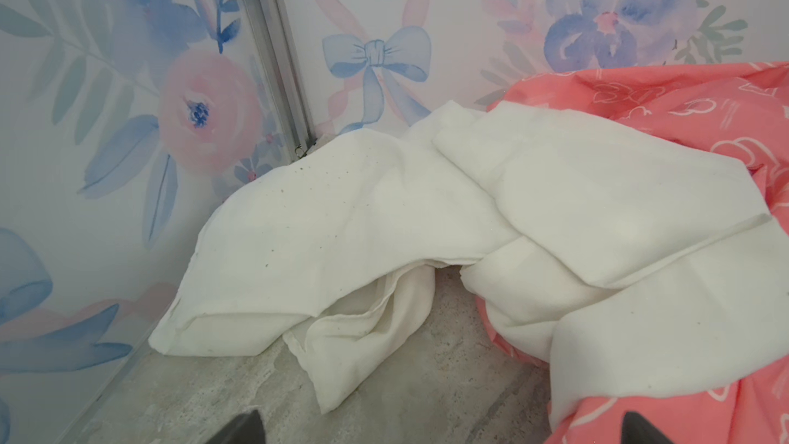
- Measure how far the white cloth near (490, 215) is from the gripper's fingertips.
[A] 6 inches
[B] 4 inches
- A
- How far apart are the fingertips and the coral-pink bow-print cloth near (773, 425)?
[A] 7 inches
[B] 5 inches
- A
